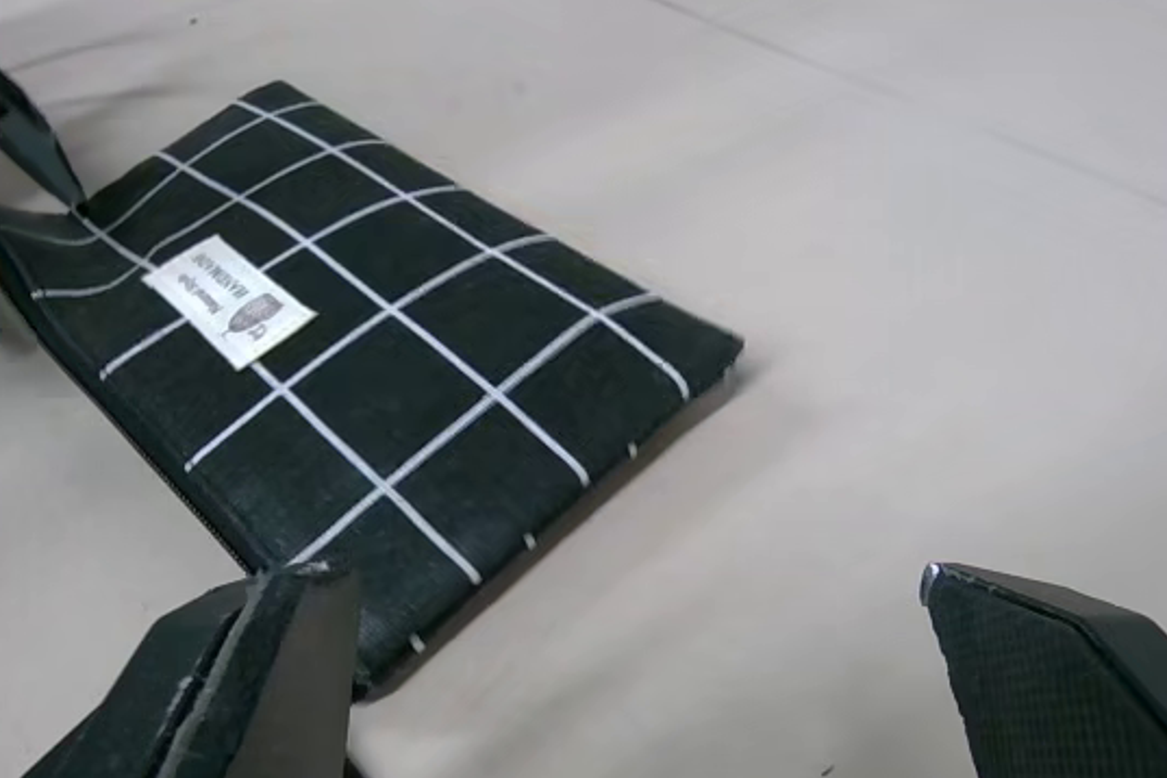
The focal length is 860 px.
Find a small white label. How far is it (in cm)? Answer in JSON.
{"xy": [218, 290], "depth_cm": 24.9}
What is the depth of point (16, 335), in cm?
27.1
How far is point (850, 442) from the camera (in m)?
0.218
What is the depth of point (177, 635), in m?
0.071
